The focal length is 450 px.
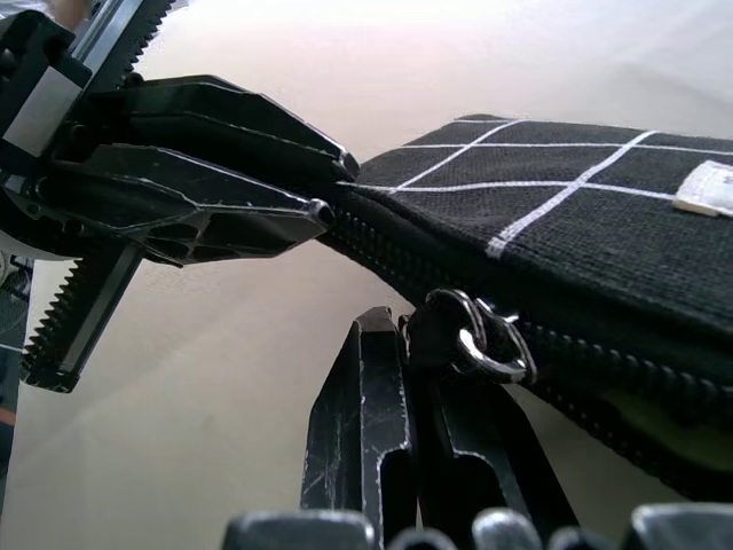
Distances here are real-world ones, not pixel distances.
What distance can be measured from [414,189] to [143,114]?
0.07m

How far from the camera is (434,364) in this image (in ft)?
0.23

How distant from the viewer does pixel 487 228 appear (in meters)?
0.07

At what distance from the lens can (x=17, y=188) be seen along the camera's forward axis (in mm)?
102

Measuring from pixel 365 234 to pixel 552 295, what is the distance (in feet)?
0.12

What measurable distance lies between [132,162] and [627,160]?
104 millimetres

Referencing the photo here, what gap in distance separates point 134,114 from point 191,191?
36mm

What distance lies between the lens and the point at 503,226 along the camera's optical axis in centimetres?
7.4

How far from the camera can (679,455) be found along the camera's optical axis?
63 mm

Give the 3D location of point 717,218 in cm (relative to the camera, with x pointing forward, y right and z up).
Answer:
(7.1, 5.7, 0.9)

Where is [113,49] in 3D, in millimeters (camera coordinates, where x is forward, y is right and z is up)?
(119, -66, 60)

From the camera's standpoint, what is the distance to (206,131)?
0.10 m

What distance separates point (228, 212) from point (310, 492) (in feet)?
0.17

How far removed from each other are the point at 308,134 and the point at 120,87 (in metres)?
0.06

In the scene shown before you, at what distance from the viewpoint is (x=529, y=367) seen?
6.4cm

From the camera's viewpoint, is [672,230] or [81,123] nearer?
[672,230]

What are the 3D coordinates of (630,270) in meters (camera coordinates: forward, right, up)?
(0.064, 0.038, 0.000)

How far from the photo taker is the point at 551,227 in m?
0.07

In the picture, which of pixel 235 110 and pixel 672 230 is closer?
pixel 672 230

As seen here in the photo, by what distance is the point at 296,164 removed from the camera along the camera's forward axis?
0.327 ft

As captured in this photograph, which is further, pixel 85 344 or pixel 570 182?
pixel 85 344
